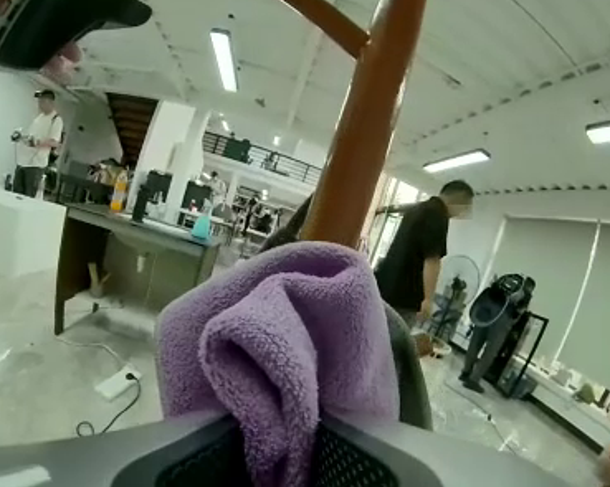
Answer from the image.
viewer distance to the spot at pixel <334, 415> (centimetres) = 8.1
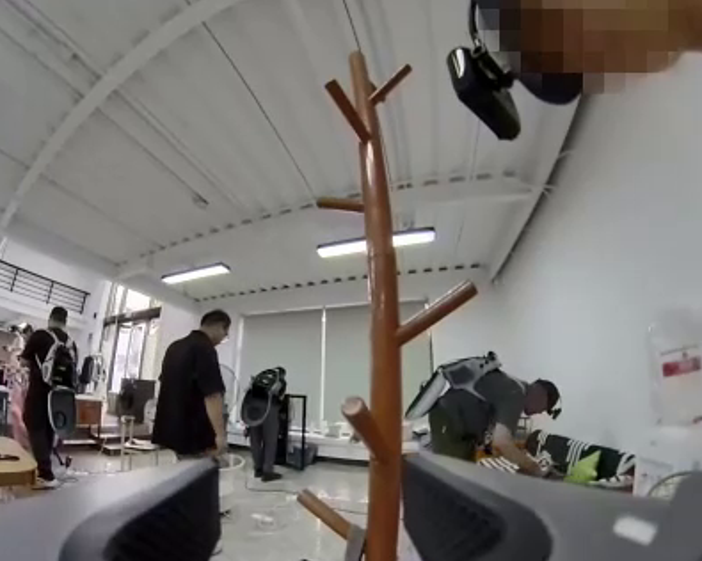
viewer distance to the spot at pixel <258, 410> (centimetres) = 255.9
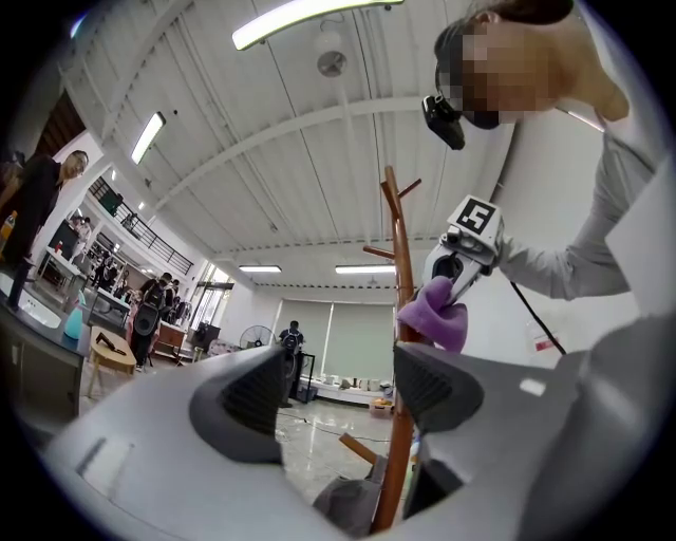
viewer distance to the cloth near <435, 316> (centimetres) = 19.6
